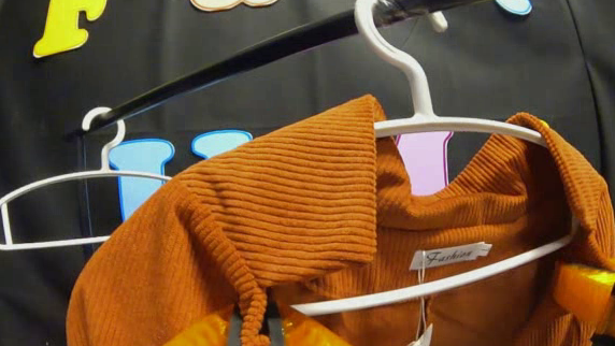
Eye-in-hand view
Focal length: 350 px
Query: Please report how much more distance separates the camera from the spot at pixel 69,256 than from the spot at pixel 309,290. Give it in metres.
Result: My estimate is 0.500 m.
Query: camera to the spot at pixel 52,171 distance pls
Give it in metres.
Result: That's 0.657 m.
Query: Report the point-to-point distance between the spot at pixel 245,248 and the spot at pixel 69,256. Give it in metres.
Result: That's roughly 0.791 m.
